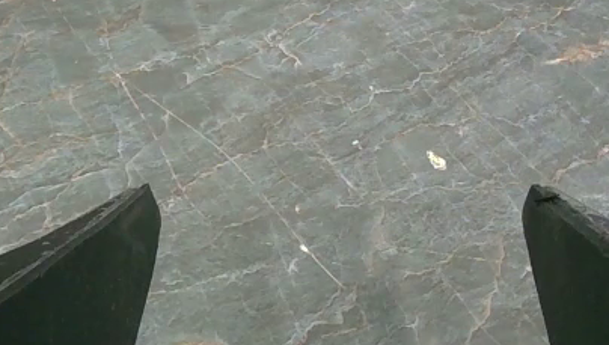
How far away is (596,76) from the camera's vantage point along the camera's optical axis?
317 millimetres

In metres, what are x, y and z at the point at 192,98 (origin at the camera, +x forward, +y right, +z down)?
(0.269, -0.045, -0.031)

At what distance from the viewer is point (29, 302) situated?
0.309ft

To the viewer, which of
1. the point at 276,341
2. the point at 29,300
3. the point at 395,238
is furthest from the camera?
the point at 395,238

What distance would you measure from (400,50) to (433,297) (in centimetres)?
12.2

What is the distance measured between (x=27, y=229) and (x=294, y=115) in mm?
109

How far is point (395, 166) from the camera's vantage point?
0.876 feet

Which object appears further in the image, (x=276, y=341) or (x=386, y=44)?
(x=386, y=44)

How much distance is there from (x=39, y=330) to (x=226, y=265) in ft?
0.444

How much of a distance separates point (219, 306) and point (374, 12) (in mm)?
165

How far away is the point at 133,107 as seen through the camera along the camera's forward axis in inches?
10.31

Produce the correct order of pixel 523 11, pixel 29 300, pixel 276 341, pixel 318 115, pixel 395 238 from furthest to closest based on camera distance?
pixel 523 11, pixel 318 115, pixel 395 238, pixel 276 341, pixel 29 300

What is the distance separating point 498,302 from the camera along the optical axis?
241 millimetres

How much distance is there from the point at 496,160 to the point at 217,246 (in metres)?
0.125

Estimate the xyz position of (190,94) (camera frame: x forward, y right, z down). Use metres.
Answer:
(0.270, -0.046, -0.033)

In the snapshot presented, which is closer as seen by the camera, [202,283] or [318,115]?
[202,283]

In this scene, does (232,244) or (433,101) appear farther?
(433,101)

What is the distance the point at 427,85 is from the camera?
0.965ft

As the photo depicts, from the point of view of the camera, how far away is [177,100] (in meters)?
0.267

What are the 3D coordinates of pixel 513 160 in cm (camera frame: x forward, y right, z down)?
(27.8, 9.1, -0.5)

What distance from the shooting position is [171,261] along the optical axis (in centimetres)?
23.0

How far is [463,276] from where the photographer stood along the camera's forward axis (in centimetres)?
24.5

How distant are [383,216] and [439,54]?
0.096 m
